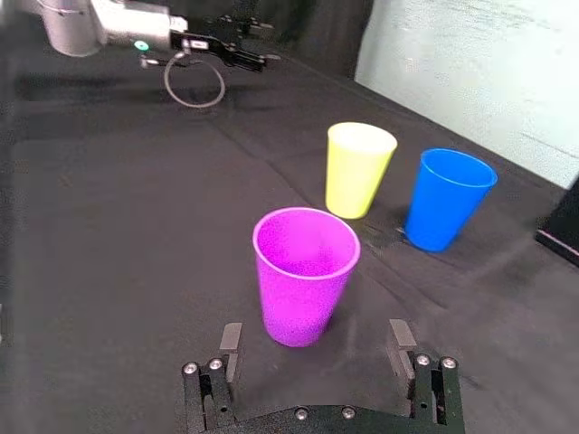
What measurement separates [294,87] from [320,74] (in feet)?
0.392

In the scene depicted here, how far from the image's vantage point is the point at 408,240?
0.352m

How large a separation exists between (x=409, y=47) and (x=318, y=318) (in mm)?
920

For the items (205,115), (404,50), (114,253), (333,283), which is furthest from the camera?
(404,50)

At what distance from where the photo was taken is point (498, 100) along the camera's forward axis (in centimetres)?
76.7

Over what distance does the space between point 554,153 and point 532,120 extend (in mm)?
78

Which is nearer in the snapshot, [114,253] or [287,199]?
[114,253]

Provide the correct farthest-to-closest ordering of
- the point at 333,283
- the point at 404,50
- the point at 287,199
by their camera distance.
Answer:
the point at 404,50 > the point at 287,199 > the point at 333,283

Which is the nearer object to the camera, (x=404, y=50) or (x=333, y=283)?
(x=333, y=283)

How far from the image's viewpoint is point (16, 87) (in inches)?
21.72

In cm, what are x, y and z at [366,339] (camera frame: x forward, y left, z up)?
(25.8, -5.3, -8.5)

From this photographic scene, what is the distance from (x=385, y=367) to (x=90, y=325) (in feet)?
0.672

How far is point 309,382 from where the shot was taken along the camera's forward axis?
22.9cm

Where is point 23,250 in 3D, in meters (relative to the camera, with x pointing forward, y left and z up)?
(0.291, 0.222, -0.023)

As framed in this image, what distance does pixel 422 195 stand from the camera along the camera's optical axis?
1.035ft

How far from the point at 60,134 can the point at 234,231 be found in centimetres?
29.2

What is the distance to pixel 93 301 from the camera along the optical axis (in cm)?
25.9

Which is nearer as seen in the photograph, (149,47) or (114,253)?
(114,253)

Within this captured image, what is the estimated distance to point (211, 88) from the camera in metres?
0.633

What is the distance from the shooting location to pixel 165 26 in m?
0.454

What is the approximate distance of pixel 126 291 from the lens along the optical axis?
26.9cm

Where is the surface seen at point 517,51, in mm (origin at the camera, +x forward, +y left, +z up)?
(712, -452, 345)

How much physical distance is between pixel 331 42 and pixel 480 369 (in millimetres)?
958
